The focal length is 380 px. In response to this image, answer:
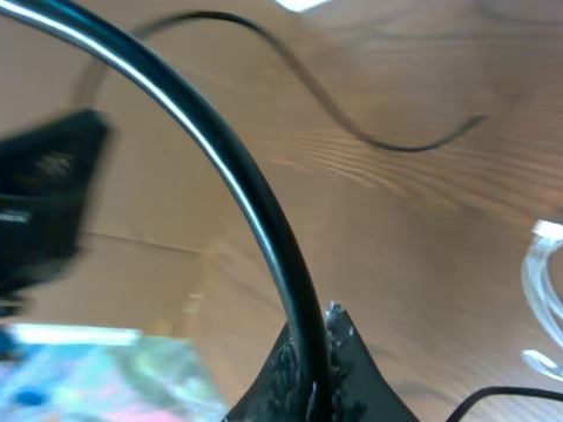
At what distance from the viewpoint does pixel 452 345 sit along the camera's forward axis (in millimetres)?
373

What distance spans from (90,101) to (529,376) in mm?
783

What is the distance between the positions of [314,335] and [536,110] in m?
0.401

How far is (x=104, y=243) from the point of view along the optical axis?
807mm

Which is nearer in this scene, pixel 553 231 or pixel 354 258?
pixel 553 231

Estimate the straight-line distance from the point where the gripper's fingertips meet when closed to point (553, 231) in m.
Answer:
0.328

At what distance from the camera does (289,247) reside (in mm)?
67

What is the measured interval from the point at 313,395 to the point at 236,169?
43 mm

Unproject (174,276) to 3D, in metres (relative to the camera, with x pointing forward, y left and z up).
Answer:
(0.896, 0.245, -0.150)

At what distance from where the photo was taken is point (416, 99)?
49.4cm

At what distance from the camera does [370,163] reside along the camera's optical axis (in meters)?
0.538

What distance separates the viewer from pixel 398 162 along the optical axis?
495 millimetres

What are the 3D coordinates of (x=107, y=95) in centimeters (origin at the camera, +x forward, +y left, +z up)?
(73.9, 32.7, 21.8)

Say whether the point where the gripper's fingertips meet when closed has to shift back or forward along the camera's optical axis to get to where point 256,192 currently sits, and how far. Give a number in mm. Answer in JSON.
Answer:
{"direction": "back", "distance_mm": 29}

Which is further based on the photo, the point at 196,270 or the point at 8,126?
the point at 196,270

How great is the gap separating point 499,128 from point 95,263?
0.768 meters

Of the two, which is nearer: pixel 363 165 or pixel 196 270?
pixel 363 165

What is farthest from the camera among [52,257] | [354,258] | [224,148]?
[354,258]

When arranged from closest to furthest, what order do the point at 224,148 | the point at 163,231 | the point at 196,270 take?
the point at 224,148, the point at 163,231, the point at 196,270

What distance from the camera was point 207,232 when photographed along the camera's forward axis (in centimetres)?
90.9

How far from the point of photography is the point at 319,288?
0.562 meters

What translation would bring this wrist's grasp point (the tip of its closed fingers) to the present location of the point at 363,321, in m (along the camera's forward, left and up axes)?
(0.384, -0.097, -0.107)

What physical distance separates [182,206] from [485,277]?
0.663m

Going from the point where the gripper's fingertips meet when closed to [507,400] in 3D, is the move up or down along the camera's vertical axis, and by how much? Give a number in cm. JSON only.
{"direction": "down", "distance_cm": 13.3}

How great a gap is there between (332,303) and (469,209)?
8.98 inches

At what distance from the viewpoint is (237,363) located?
701mm

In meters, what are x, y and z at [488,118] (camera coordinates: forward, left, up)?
(0.400, -0.227, 0.101)
